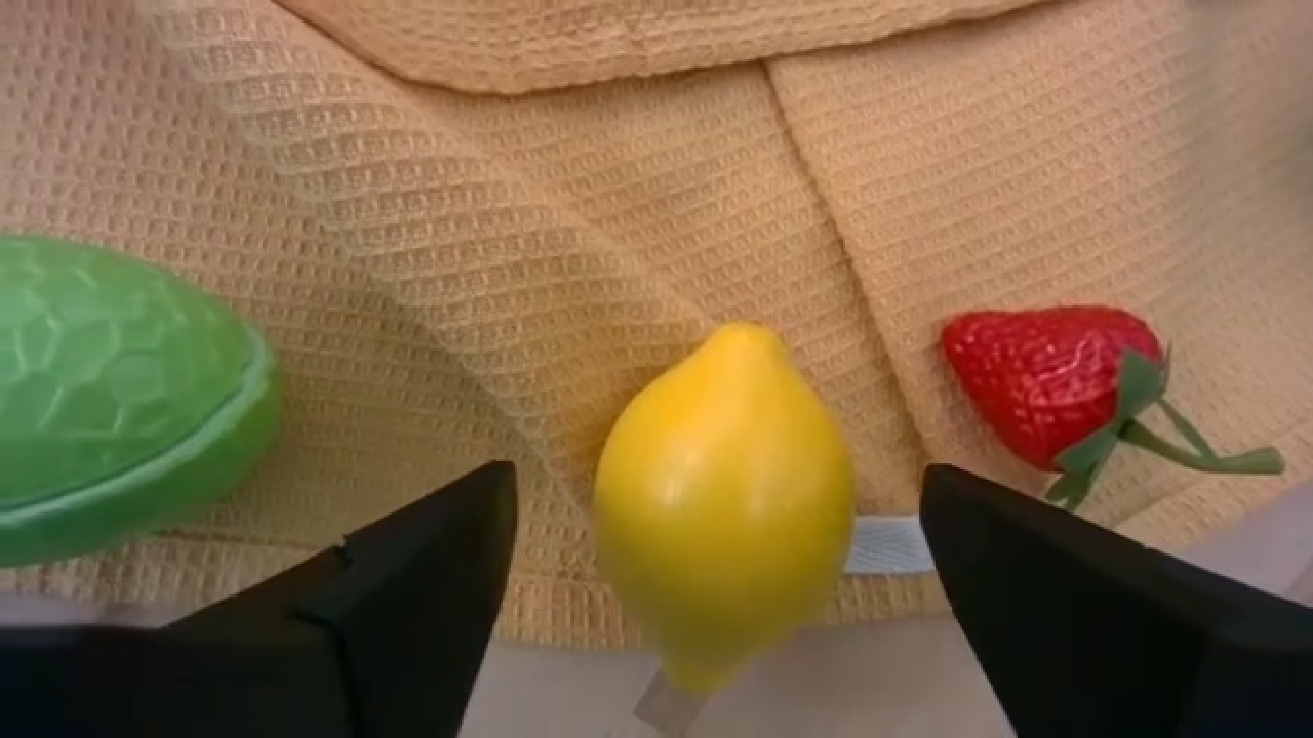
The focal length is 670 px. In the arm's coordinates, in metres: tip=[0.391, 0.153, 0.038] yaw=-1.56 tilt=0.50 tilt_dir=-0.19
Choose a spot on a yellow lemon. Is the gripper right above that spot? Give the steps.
Yellow lemon: pixel (723, 499)
Where the gripper would land: (723, 492)
Offset right in the image ≈ -0.002 m
Offset up in the image ≈ -0.001 m
Image right, in the arm's axes = (cos(yaw), sin(yaw)) = (cos(-1.56), sin(-1.56)) = (0.011, -1.000)
Image up, in the arm's axes = (-sin(yaw), cos(yaw)) = (1.000, 0.011)
Move = offset right * image right + offset up * image up = -0.002 * (0.011, -1.000) + (-0.001) * (1.000, 0.011) = (-0.001, 0.002) m
Target = tip + move = (0.391, 0.153) + (-0.001, 0.002) = (0.390, 0.155) m
Length of the move = sqrt((-0.001)^2 + 0.002^2) = 0.002 m
Lined up (within 0.02 m)? 0.002 < 0.02, so yes
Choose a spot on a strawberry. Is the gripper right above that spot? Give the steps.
Strawberry: pixel (1057, 384)
Where the gripper would land: (723, 492)
Offset right in the image ≈ 0.059 m
Offset up in the image ≈ 0.018 m
Image right, in the arm's axes = (cos(yaw), sin(yaw)) = (cos(-1.56), sin(-1.56)) = (0.011, -1.000)
Image up, in the arm's axes = (-sin(yaw), cos(yaw)) = (1.000, 0.011)
Move = offset right * image right + offset up * image up = 0.059 * (0.011, -1.000) + 0.018 * (1.000, 0.011) = (0.019, -0.059) m
Target = tip + move = (0.391, 0.153) + (0.019, -0.059) = (0.410, 0.094) m
Length of the move = sqrt(0.019^2 + (-0.059)^2) = 0.062 m
Lined up (within 0.02 m)? 0.062 >= 0.02, so no
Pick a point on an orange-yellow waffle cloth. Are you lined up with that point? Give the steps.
Orange-yellow waffle cloth: pixel (513, 244)
Where the gripper would land: (723, 492)
Offset right in the image ≈ -0.035 m
Offset up in the image ≈ 0.039 m
Image right, in the arm's axes = (cos(yaw), sin(yaw)) = (cos(-1.56), sin(-1.56)) = (0.011, -1.000)
Image up, in the arm's axes = (-sin(yaw), cos(yaw)) = (1.000, 0.011)
Move = offset right * image right + offset up * image up = -0.035 * (0.011, -1.000) + 0.039 * (1.000, 0.011) = (0.039, 0.035) m
Target = tip + move = (0.391, 0.153) + (0.039, 0.035) = (0.430, 0.188) m
Length of the move = sqrt(0.039^2 + 0.035^2) = 0.052 m
Lined up (within 0.02 m)? 0.052 >= 0.02, so no
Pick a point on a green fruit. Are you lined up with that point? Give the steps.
Green fruit: pixel (113, 419)
Where the gripper would land: (723, 492)
Offset right in the image ≈ -0.084 m
Offset up in the image ≈ 0.010 m
Image right, in the arm's axes = (cos(yaw), sin(yaw)) = (cos(-1.56), sin(-1.56)) = (0.011, -1.000)
Image up, in the arm's axes = (-sin(yaw), cos(yaw)) = (1.000, 0.011)
Move = offset right * image right + offset up * image up = -0.084 * (0.011, -1.000) + 0.010 * (1.000, 0.011) = (0.009, 0.084) m
Target = tip + move = (0.391, 0.153) + (0.009, 0.084) = (0.400, 0.237) m
Length of the move = sqrt(0.009^2 + 0.084^2) = 0.084 m
Lined up (within 0.02 m)? 0.084 >= 0.02, so no
